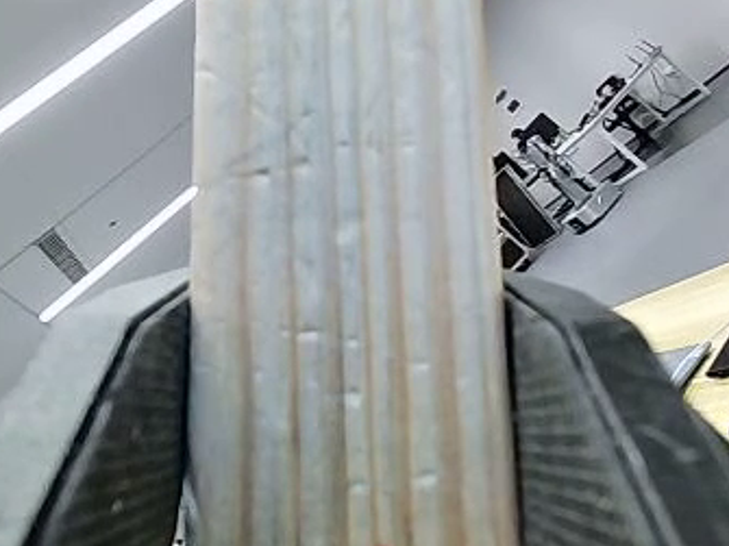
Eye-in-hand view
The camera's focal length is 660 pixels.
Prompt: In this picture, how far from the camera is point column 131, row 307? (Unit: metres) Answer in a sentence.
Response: The depth of point column 131, row 307 is 0.08 m.

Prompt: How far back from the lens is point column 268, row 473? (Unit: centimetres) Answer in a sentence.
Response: In this image, the depth of point column 268, row 473 is roughly 8 cm.

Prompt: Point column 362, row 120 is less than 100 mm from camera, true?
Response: yes

